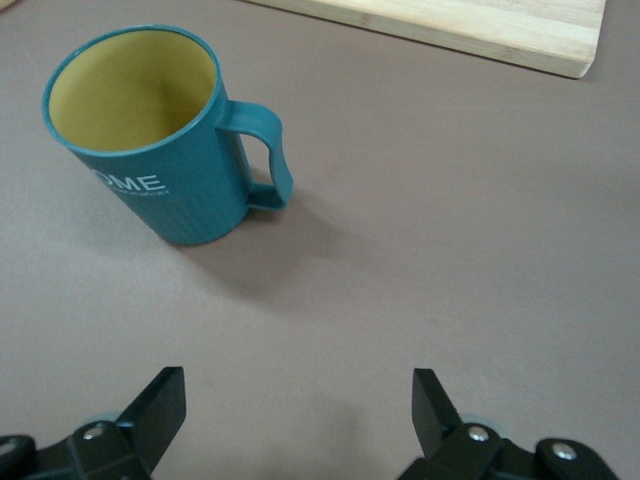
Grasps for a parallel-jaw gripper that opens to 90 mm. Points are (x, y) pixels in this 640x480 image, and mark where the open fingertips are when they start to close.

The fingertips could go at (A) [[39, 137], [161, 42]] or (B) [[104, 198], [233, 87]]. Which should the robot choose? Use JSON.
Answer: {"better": "B", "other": "slips"}

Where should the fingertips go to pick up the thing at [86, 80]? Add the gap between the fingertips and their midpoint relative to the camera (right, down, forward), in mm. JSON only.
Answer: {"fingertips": [[97, 193], [231, 87]], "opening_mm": 90, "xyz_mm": [-80, -56, 201]}

